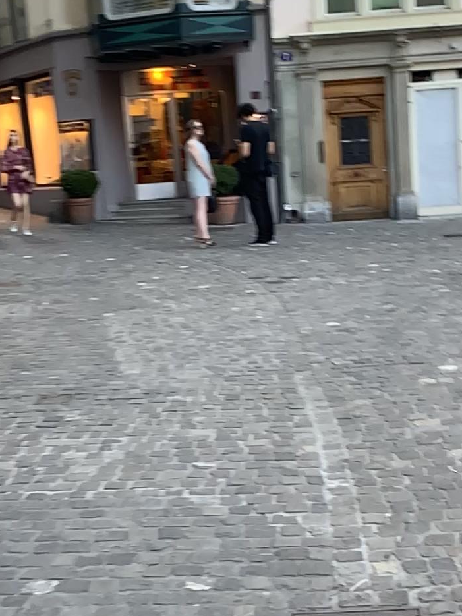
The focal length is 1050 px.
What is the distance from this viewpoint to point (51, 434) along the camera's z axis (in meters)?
4.92

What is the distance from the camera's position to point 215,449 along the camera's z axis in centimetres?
465

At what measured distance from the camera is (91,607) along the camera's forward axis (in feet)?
10.3

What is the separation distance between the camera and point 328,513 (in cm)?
383

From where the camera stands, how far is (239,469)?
4377mm

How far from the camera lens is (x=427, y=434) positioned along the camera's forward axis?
466 cm

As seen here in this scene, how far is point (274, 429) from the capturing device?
4.90 meters

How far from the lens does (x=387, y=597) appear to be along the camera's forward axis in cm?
312
